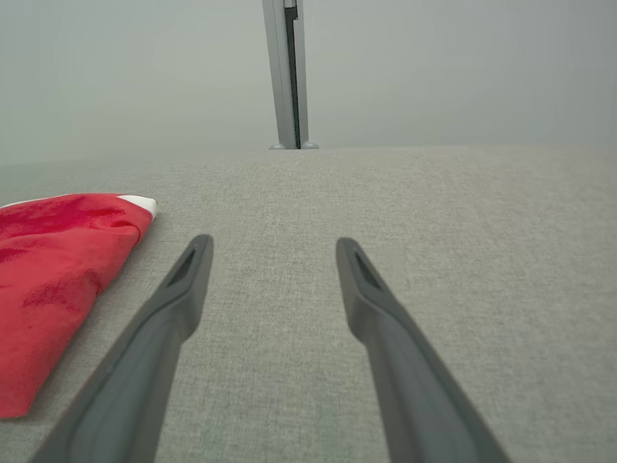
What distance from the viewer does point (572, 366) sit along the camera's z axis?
0.519 ft

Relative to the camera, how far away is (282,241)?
0.232 metres

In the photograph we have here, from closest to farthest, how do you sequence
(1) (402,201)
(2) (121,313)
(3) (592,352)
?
(3) (592,352)
(2) (121,313)
(1) (402,201)

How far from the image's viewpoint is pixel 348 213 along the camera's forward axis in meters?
0.257

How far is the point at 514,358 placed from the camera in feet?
0.531

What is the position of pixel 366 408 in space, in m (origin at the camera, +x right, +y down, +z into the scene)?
(0.026, 0.081, 0.146)

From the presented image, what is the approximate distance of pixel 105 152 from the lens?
0.713 m

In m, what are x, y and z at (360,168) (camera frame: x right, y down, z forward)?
(0.052, -0.064, 0.326)

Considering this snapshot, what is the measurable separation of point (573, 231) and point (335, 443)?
0.717 ft

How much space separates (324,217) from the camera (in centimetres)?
25.3

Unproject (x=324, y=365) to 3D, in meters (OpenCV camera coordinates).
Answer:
(0.008, 0.068, 0.161)

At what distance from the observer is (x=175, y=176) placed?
330 millimetres

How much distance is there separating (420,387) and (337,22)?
60.5 centimetres

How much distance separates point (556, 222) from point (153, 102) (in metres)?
0.691

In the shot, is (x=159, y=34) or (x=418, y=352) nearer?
(x=418, y=352)

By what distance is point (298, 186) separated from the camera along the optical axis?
0.297 metres

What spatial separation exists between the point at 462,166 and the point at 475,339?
0.199 metres

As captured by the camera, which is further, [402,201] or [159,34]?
[159,34]

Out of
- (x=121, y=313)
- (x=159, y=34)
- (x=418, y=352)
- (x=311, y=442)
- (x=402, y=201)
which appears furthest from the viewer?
(x=159, y=34)

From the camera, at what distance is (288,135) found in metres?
0.658

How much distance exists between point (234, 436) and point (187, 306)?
9.3 cm

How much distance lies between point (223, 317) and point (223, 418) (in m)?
0.054

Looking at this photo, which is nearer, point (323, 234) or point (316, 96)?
point (323, 234)
